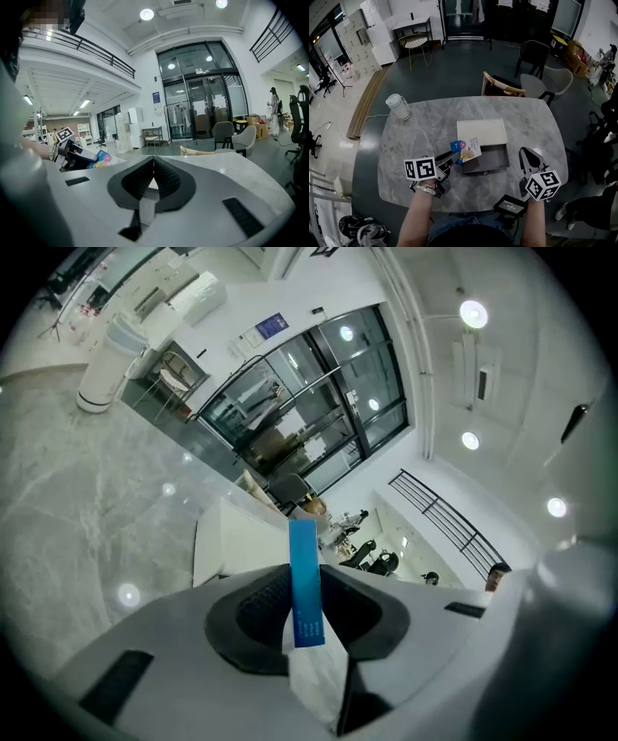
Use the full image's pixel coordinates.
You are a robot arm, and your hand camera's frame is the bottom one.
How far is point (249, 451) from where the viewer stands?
9.251 feet

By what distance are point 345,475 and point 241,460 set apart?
277.7 cm

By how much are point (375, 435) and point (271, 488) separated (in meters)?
3.528

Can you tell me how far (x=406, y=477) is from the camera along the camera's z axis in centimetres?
424.8

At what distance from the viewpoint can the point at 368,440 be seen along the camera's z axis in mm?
3762

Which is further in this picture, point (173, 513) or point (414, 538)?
point (414, 538)

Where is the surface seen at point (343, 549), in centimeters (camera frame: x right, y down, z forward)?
(142.6, 202.4, 507.7)

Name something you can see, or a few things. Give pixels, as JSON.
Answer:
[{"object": "package", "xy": [304, 574]}]

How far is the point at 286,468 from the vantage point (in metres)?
3.371

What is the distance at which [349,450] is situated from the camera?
3758 millimetres

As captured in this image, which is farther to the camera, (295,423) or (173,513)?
(295,423)

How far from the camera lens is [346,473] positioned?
4.113m

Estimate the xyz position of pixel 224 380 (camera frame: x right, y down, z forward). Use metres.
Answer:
(-1.189, -1.704, 1.677)

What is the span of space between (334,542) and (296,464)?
8.299 feet

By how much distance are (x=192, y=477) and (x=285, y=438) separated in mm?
2840

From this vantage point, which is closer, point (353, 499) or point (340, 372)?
point (340, 372)

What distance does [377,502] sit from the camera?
5.159 metres

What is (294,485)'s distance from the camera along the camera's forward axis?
1695 millimetres
